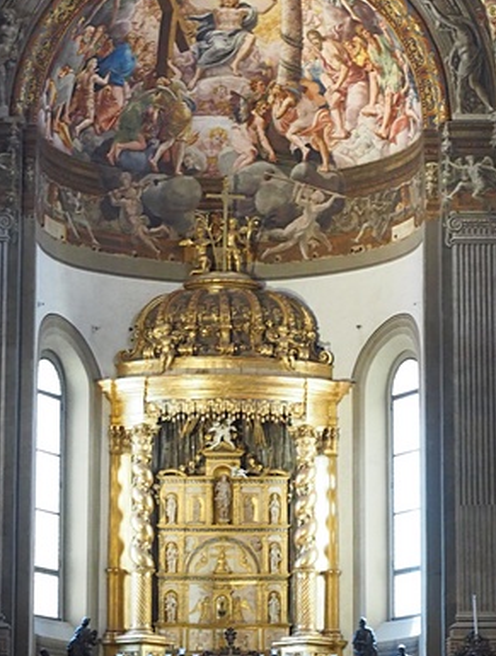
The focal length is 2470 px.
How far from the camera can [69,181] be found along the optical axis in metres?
37.6

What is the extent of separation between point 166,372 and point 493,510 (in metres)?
5.48

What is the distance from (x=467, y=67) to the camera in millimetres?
35525

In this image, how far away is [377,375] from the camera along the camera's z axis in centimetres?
3799

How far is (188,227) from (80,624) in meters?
6.53

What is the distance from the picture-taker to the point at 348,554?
37.4 meters

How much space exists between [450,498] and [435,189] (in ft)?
14.7

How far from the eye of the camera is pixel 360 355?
124ft

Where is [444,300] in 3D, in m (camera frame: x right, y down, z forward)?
(2.81, -0.39, 35.39)

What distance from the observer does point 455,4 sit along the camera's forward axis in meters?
35.6

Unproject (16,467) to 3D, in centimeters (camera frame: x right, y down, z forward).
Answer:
(-326, 196, 3477)

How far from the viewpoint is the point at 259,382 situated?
3656 centimetres

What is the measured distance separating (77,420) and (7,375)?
9.55 feet

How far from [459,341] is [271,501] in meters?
3.97

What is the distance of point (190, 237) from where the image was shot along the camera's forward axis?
3773 centimetres

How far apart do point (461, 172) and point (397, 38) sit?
2.52 metres

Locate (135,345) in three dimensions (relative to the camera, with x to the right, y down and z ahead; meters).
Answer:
(-1.68, 0.25, 37.00)

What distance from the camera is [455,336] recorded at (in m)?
35.1
